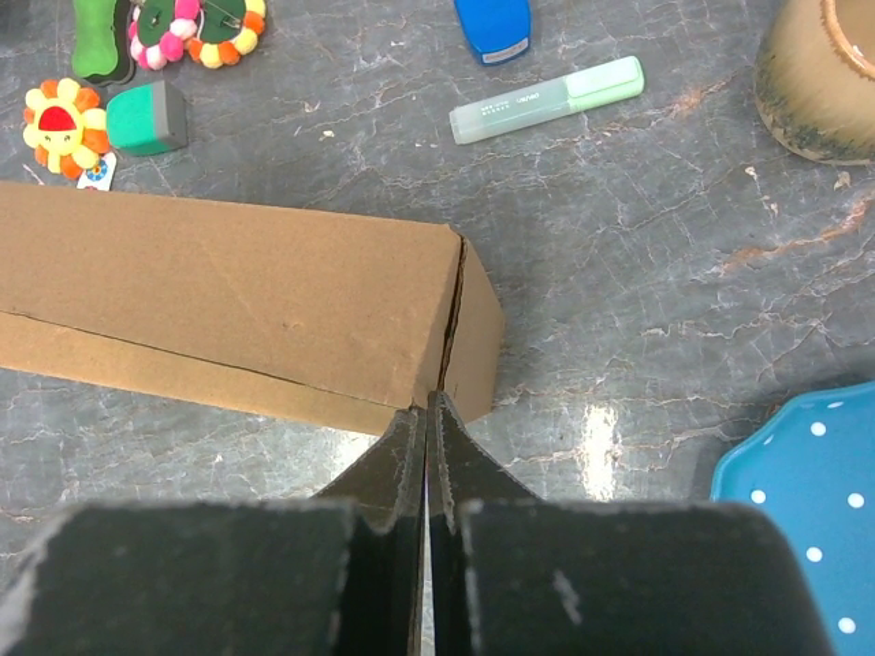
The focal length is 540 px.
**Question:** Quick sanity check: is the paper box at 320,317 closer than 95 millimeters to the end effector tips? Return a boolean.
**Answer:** true

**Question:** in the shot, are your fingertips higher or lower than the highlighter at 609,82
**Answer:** lower

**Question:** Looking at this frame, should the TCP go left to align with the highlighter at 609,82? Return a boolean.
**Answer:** false

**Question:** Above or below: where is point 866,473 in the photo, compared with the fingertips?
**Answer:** below

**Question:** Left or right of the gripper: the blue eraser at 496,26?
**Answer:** right

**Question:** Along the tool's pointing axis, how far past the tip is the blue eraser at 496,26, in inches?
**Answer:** 10.7 inches

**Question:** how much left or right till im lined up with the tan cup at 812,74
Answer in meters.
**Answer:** right 0.174 meters

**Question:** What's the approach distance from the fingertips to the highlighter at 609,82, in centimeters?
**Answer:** 23.4 centimeters

